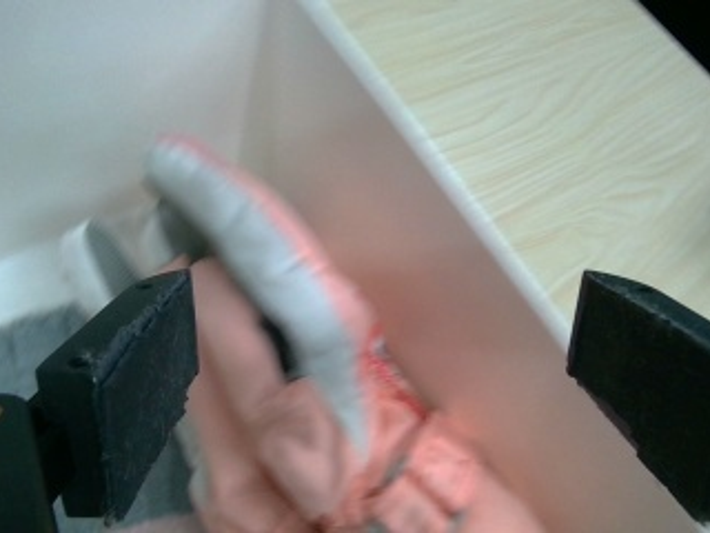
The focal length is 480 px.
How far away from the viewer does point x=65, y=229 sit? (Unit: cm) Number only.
25.2
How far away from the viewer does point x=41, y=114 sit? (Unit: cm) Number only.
19.5
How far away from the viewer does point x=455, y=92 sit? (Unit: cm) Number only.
40.0
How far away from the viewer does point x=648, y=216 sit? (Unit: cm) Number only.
41.0
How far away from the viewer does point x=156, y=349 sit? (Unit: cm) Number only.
7.8
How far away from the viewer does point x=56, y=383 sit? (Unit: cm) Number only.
6.1
